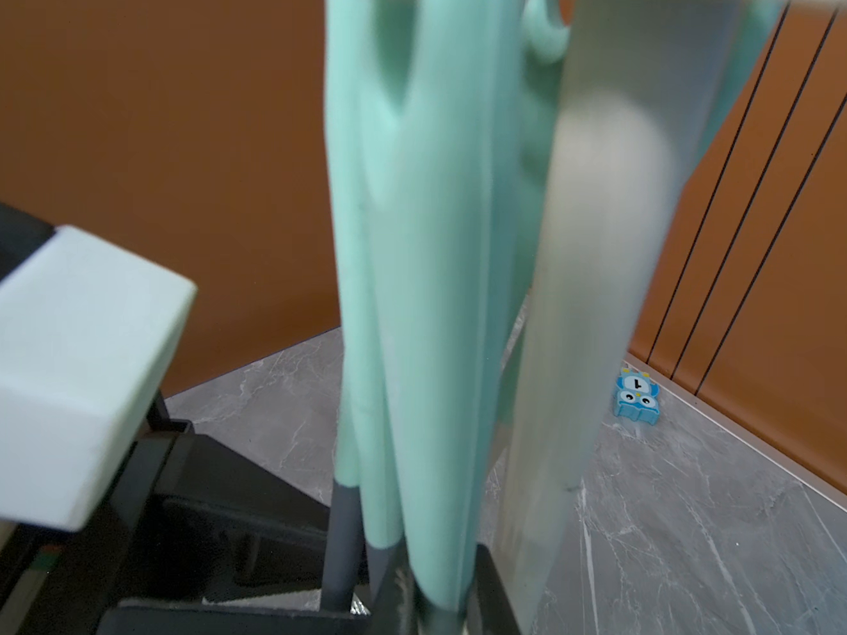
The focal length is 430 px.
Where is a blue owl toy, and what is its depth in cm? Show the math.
Position in the image: (637, 388)
Edges: (636, 420), (639, 373)
Size in pixels = √((639 − 636)² + (420 − 373)²) = 47 px
True size ≈ 6.2 cm
Distance = focal length × true size / size in pixels = 430 × 6.2 / 47 = 56.7 cm
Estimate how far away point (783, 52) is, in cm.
41.0
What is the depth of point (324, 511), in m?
0.134
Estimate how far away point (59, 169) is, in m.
0.413
